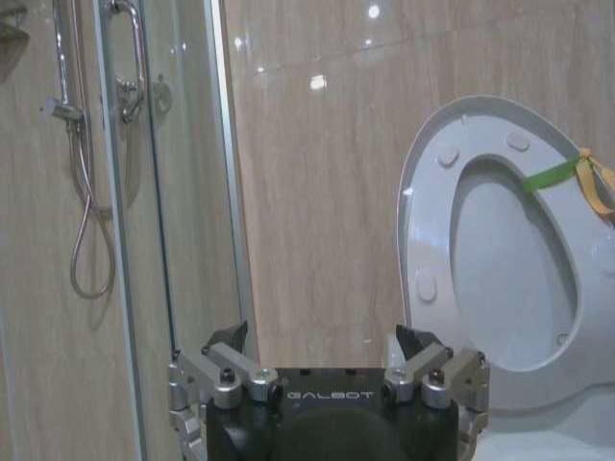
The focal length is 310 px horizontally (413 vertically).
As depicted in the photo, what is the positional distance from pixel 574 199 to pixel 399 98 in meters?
0.46

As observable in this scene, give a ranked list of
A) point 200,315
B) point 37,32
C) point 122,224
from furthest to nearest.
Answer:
point 37,32 → point 200,315 → point 122,224

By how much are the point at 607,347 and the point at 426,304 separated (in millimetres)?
262

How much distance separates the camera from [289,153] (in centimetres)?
89.9

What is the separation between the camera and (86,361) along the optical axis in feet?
3.17

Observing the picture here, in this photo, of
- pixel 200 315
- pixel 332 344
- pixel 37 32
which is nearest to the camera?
pixel 200 315

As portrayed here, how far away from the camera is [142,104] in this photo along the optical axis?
540 millimetres

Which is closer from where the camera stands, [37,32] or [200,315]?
[200,315]

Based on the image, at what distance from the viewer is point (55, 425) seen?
0.98 m

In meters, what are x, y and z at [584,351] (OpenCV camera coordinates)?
(0.427, 0.134, 0.469)

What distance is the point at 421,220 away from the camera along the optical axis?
0.59 m

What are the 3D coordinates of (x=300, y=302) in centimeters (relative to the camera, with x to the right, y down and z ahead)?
(-1.7, 14.1, 86.9)

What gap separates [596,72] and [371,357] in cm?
80.2

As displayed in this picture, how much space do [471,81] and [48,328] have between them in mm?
1377

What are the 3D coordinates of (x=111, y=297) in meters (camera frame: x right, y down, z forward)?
(-0.591, 0.144, 0.954)

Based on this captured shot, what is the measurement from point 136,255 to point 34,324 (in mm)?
800

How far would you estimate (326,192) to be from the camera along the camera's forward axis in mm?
882

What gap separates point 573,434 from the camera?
1.534ft

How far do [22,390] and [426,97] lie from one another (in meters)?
1.40

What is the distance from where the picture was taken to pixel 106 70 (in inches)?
19.44

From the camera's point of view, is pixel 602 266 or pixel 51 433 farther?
pixel 51 433

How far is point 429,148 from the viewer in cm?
64.0

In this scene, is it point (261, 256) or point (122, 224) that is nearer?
point (122, 224)
